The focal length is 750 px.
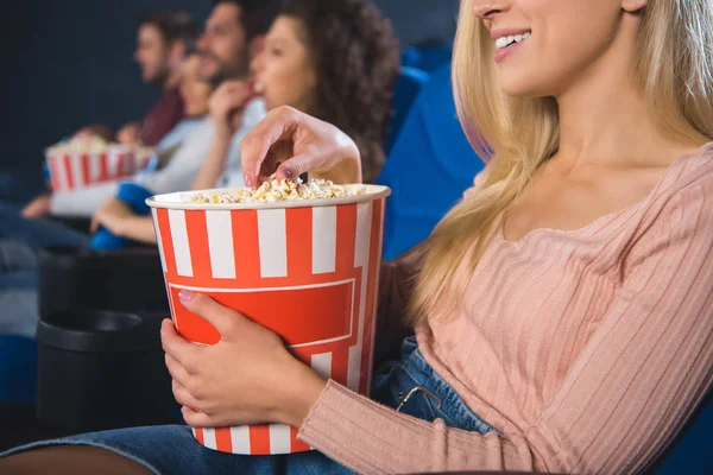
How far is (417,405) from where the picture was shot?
35.3 inches

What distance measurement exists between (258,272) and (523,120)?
1.75 ft

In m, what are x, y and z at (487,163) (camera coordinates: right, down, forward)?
(0.21, -0.12, 1.18)

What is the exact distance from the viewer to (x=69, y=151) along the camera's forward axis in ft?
9.55

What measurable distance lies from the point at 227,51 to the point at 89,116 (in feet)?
7.27

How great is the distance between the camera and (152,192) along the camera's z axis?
97.3 inches

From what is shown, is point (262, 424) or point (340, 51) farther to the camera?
point (340, 51)

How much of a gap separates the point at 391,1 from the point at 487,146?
2813 millimetres

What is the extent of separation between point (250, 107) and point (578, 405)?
78.7 inches

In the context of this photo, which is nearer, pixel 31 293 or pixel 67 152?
pixel 31 293

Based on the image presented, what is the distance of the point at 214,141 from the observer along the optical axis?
2.56 m

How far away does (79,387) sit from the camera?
1163 mm

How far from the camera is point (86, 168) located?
9.38ft

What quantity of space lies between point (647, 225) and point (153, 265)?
1124 millimetres

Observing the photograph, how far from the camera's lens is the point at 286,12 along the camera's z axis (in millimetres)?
2391

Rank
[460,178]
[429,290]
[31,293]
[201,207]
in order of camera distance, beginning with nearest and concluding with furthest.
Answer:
[201,207] → [429,290] → [460,178] → [31,293]

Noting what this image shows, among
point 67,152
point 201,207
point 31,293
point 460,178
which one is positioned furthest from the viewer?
point 67,152

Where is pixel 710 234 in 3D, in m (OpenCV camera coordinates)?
(0.33, 0.00, 0.69)

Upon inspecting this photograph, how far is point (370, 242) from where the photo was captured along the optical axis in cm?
79

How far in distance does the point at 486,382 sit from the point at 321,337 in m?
0.21

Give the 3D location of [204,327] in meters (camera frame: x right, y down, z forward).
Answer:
(-0.15, 0.09, 0.76)

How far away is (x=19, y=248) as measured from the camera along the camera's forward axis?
265 cm

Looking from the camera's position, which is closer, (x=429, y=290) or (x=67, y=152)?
(x=429, y=290)
